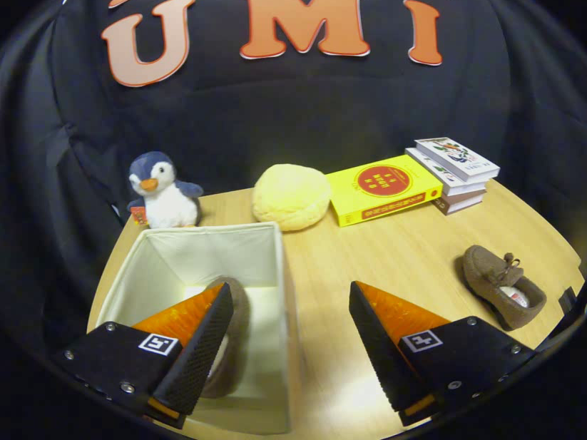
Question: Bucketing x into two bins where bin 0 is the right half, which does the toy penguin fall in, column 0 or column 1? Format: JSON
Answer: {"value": "column 1"}

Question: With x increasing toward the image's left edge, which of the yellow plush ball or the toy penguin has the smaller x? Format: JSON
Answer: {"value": "the yellow plush ball"}

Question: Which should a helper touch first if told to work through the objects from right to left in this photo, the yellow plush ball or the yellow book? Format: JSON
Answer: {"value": "the yellow book"}

